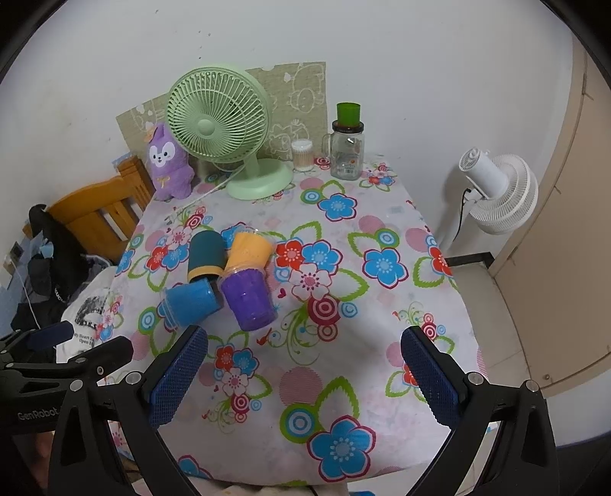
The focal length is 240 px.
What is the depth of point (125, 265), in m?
0.448
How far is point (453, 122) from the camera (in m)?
0.538
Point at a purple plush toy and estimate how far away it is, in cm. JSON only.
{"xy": [172, 174], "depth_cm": 52.1}
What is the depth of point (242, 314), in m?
0.303
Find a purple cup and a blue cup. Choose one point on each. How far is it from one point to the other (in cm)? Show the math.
Purple cup: pixel (244, 288), depth ≈ 31.4 cm
Blue cup: pixel (191, 302), depth ≈ 31.7 cm
Gap in the image plane ≈ 8.8 cm
Depth gap = 31.7 − 31.4 = 0.3 cm
Total distance = √(gap in the image plane² + depth gap²) = √(8.8² + 0.3²) = 8.8 cm
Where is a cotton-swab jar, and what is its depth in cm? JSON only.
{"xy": [302, 148], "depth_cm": 54.0}
